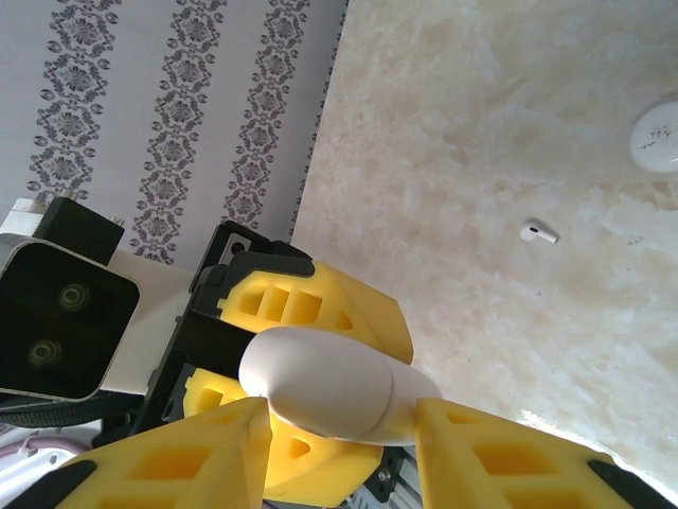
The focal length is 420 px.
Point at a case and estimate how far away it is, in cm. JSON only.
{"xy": [328, 384], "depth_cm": 8.8}
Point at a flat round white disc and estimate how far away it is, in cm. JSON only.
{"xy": [657, 136], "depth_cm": 28.9}
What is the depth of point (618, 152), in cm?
32.7
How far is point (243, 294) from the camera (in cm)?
13.9
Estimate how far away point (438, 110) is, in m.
0.484
